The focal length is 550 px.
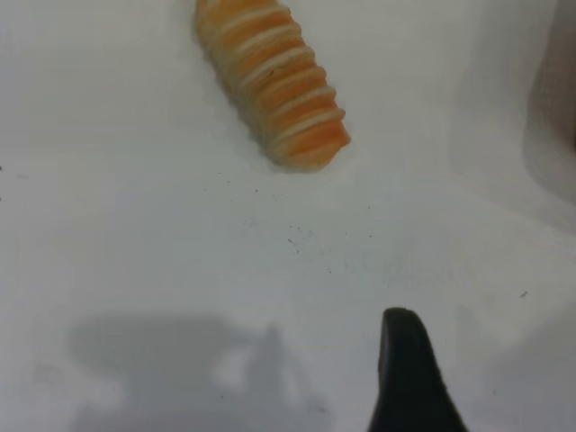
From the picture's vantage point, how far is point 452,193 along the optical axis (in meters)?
0.371

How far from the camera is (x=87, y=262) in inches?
12.34

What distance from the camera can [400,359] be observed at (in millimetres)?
101

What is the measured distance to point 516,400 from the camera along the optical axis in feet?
1.115

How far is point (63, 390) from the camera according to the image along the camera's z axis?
0.965ft

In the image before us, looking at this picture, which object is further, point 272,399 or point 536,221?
point 536,221

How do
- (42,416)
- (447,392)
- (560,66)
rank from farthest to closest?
(560,66) → (447,392) → (42,416)

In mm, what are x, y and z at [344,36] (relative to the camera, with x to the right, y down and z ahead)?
(35, -130, 386)

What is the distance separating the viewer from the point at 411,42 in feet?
1.301

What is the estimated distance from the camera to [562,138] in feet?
1.312

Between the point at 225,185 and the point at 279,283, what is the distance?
0.069 meters

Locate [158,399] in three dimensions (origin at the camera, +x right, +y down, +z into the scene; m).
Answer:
(-0.074, 0.096, 0.302)

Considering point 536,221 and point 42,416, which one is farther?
point 536,221

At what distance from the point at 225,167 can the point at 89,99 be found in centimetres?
9.0

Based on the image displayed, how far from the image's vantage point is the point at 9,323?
0.977ft

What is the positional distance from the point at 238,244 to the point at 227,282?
0.024m

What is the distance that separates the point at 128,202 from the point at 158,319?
0.071m

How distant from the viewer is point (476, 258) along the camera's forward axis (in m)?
0.361

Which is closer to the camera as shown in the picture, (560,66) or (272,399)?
(272,399)

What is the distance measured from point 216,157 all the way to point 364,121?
0.339ft

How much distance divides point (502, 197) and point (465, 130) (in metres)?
0.053

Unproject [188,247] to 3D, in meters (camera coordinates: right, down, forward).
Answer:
(-0.063, 0.015, 0.327)

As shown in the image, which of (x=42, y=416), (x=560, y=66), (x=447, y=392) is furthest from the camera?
(x=560, y=66)
